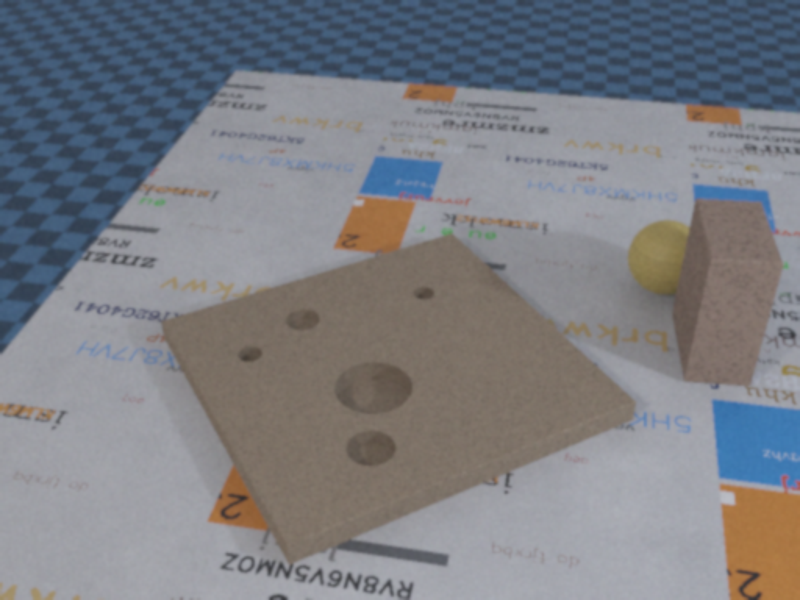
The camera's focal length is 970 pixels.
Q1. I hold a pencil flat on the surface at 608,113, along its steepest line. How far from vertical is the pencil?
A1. 90°.

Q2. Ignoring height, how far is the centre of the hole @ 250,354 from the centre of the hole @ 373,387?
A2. 2.7 inches.

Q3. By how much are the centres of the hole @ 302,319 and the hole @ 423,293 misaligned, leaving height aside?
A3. 2.8 inches.

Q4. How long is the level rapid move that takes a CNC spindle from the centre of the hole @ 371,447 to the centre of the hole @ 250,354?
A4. 3.7 inches.

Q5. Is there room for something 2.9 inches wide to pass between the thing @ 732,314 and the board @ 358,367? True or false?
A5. False.

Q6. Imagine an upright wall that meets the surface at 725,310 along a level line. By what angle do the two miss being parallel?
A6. 0°.

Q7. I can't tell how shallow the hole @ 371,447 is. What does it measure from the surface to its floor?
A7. 0.3 inches.

